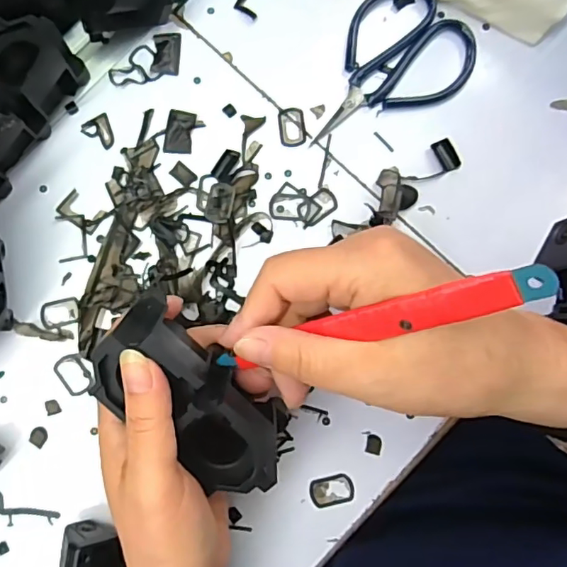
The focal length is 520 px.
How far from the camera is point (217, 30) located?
0.325m

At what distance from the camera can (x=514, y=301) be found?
183 mm

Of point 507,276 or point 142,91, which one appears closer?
point 507,276

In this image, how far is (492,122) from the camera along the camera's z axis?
338 mm

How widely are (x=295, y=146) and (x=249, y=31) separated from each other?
0.267 ft

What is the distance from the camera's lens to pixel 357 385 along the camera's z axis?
0.691ft

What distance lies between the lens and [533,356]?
223 mm

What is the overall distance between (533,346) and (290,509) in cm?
16.7

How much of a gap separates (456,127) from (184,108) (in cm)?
17.0

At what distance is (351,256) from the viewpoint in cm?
20.4

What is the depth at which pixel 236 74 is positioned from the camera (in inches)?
12.81

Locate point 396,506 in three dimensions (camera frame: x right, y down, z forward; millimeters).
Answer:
(64, 131, 324)

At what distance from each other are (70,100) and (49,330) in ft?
0.481

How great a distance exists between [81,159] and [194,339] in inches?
5.57

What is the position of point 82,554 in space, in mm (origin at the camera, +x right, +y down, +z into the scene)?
(-105, 141, 266)

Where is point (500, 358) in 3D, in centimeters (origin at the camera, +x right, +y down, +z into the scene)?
(8.2, 2.8, 21.4)

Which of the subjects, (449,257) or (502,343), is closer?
(502,343)

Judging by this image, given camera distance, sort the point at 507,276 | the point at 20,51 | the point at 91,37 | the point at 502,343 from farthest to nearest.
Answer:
the point at 91,37 → the point at 20,51 → the point at 502,343 → the point at 507,276

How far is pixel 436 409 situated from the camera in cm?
21.7

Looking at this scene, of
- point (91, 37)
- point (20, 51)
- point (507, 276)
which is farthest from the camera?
point (91, 37)

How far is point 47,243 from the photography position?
0.305 meters

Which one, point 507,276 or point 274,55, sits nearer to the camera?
point 507,276

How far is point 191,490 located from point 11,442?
0.141 metres
